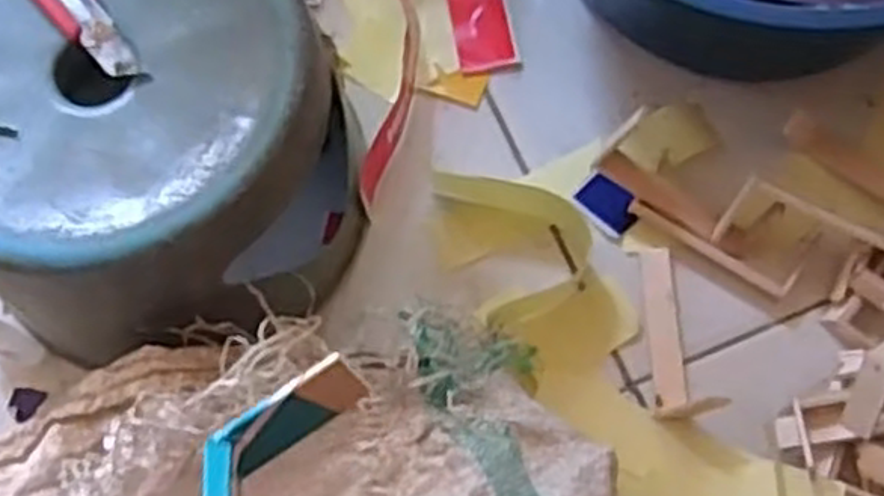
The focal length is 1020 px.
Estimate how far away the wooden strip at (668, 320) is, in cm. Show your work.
Edge pixels: (651, 246), (673, 414)
Real size ≈ 10.6 cm
Size in the image = √((673 - 651)² + (414 - 246)²) = 169 px
Distance = focal length · real size / size in the image = 1020 · 10.6 / 169 = 64.0 cm
